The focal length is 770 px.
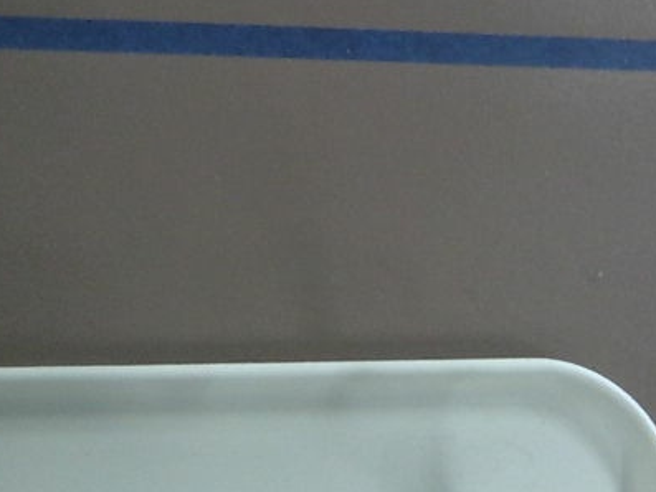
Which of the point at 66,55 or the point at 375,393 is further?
the point at 66,55

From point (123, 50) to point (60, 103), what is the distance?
22 mm

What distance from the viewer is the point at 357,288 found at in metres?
0.202

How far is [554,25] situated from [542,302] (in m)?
0.082

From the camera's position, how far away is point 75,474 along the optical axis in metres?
0.188

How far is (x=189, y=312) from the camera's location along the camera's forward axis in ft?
0.653

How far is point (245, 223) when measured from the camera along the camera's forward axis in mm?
205

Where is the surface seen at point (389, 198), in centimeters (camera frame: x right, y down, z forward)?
(1.7, -1.3, 20.7)

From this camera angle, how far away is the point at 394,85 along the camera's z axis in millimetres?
215

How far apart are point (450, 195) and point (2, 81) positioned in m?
0.124

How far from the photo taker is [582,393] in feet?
0.615

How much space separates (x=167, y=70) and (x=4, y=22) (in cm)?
4.6

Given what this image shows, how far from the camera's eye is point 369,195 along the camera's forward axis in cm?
20.7

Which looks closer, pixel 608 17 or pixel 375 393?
pixel 375 393

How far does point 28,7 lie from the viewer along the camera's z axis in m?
0.216

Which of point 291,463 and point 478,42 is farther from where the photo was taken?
point 478,42

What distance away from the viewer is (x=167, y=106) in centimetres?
21.1

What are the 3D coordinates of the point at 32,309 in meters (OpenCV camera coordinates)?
(-0.074, 0.016, 0.198)

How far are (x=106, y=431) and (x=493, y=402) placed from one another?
96 millimetres

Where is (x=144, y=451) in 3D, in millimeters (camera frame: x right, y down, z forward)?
(-44, 50, 190)
